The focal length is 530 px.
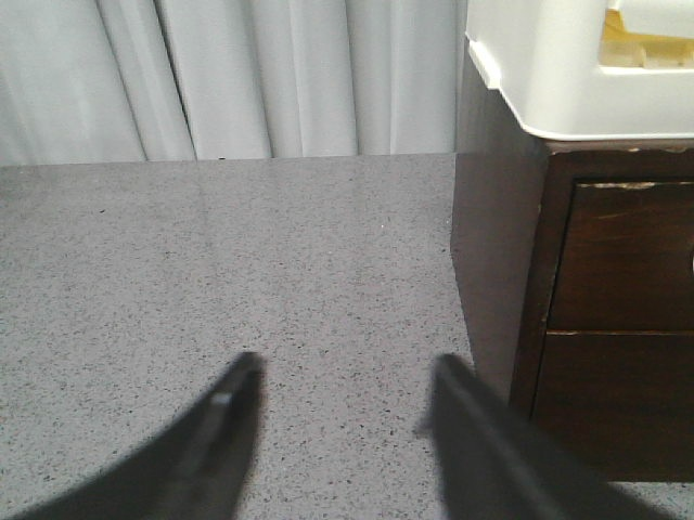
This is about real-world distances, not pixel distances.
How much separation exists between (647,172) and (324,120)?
529 millimetres

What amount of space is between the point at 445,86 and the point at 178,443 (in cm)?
66.5

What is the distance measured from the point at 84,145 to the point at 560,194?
2.321 ft

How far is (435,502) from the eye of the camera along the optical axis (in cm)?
31.3

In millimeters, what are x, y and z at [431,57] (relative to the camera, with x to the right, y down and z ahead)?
(103, -223, 664)

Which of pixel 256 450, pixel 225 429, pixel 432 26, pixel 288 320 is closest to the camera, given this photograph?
pixel 225 429

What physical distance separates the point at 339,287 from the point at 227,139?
1.110 ft

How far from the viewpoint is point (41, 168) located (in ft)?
2.48

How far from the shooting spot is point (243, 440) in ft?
0.30

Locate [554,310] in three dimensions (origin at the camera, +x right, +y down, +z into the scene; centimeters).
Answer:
(9.8, 3.4, 25.5)

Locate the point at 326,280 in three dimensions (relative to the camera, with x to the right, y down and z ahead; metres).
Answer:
(-0.019, 0.039, 0.502)

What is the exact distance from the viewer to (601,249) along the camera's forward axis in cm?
23.6

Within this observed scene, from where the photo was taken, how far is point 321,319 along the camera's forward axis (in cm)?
45.6

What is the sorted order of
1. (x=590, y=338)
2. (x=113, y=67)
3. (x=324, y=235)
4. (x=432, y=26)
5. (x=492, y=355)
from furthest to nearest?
(x=113, y=67), (x=432, y=26), (x=324, y=235), (x=492, y=355), (x=590, y=338)

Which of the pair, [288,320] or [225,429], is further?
[288,320]

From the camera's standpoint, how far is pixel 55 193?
687 millimetres

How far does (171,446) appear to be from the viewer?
0.08m

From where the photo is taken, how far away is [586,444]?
0.30 metres

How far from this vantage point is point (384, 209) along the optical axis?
2.010 feet

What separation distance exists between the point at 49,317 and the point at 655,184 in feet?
1.55

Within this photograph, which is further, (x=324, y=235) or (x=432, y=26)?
(x=432, y=26)

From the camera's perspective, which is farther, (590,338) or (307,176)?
(307,176)

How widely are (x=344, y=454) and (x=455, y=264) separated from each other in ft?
0.70
